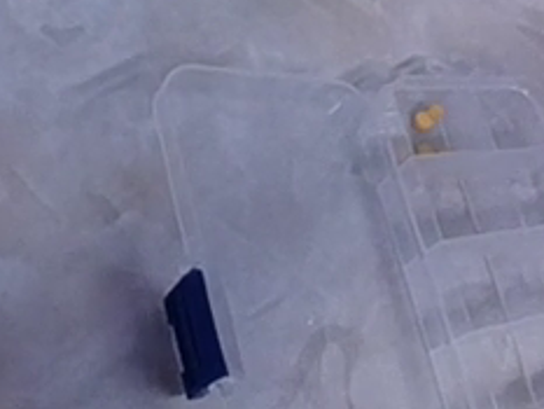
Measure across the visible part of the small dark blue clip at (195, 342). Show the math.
Real span: about 2.4 cm
Endpoints: (179, 280), (207, 386)
Apparent span = sqrt((207 - 179)^2 + (386 - 280)^2) = 110 px
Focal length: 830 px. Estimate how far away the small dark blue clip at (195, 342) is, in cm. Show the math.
Distance from the camera = focal length * real span / apparent span = 830 * 2.4 / 110 = 18.1 cm
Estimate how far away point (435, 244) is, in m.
0.23
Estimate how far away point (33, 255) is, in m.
0.19
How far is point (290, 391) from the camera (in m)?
0.20
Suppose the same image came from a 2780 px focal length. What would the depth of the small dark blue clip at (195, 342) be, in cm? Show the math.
Distance from the camera = focal length * real span / apparent span = 2780 * 2.4 / 110 = 60.7 cm
